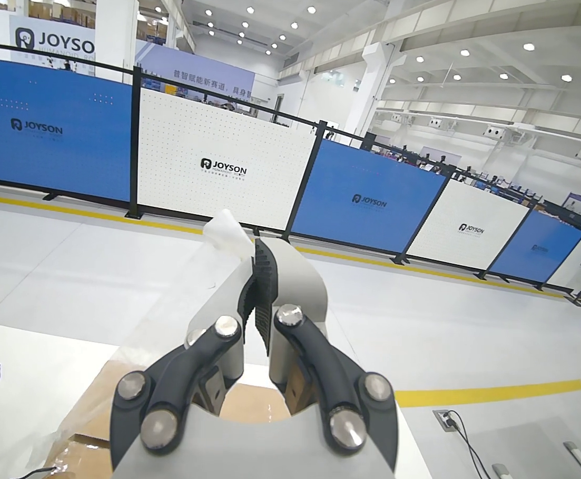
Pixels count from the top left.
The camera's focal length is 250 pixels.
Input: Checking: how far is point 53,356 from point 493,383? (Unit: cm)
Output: About 235.1 centimetres.
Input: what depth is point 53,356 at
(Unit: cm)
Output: About 47.5 centimetres.
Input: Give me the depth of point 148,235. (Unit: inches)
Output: About 76.9 inches.
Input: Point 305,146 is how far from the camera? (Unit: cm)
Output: About 221.5 centimetres.
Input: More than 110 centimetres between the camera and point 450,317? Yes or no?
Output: Yes.
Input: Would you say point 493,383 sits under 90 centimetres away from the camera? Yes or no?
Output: No.
